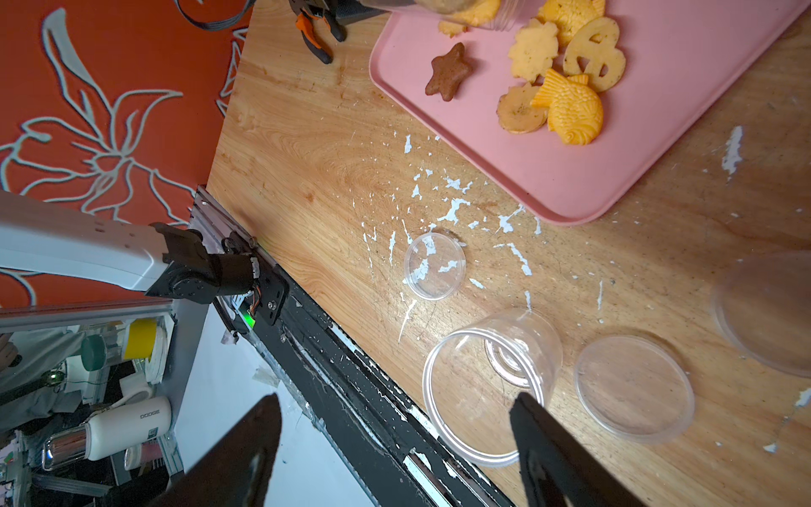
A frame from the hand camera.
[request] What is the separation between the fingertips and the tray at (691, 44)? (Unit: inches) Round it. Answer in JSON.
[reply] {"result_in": 11}
